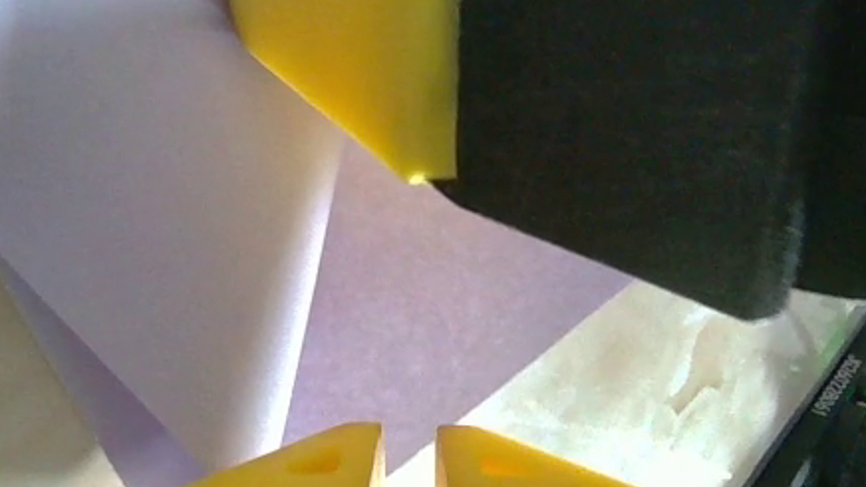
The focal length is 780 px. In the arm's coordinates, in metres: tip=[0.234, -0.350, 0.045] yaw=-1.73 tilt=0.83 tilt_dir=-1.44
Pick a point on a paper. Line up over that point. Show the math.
Paper: at (34, 10)
Spot straight below the gripper: (267, 382)
Gap right in the picture: about -0.027 m
Gap up in the picture: about 0.053 m
Picture right, in the arm's axes = (cos(yaw), sin(yaw)) = (cos(-1.73), sin(-1.73)) = (-0.159, -0.987)
Picture up, in the arm's axes = (-sin(yaw), cos(yaw)) = (0.987, -0.159)
Move = gap right * picture right + gap up * picture up = -0.027 * (-0.159, -0.987) + 0.053 * (0.987, -0.159) = (0.057, 0.018) m
Target = tip + move = (0.234, -0.350) + (0.057, 0.018) = (0.291, -0.332) m
Length of the move = sqrt(0.057^2 + 0.018^2) = 0.060 m
Already lined up (within 0.02 m)? 0.060 >= 0.02, so no
